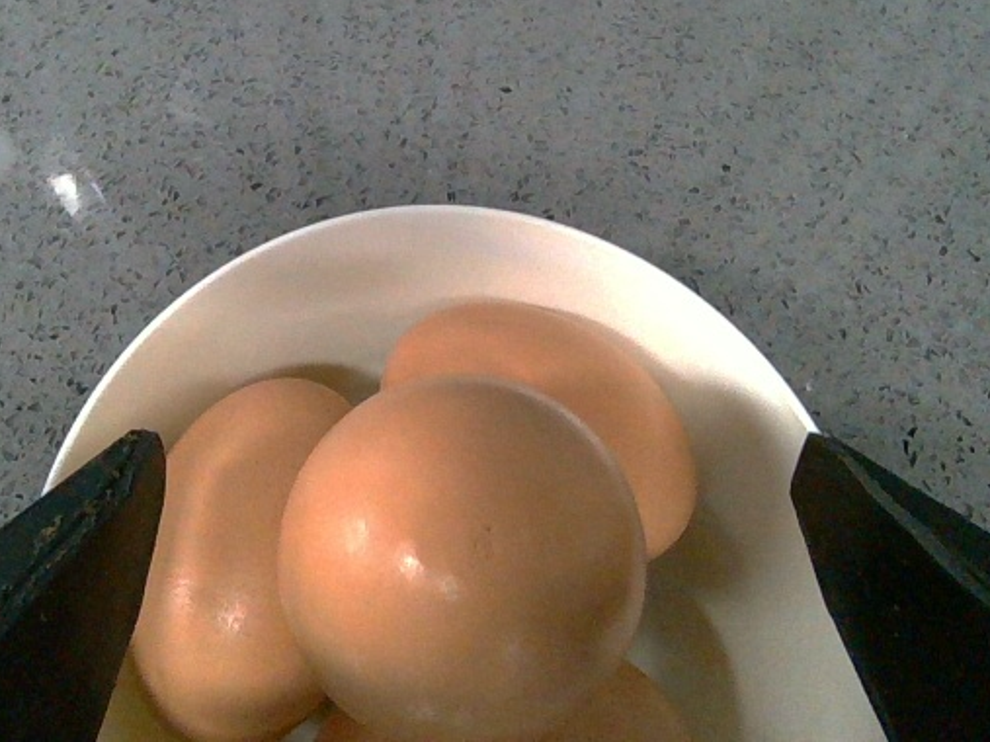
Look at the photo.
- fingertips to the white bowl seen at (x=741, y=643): 60 millimetres
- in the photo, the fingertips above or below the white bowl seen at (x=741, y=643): above
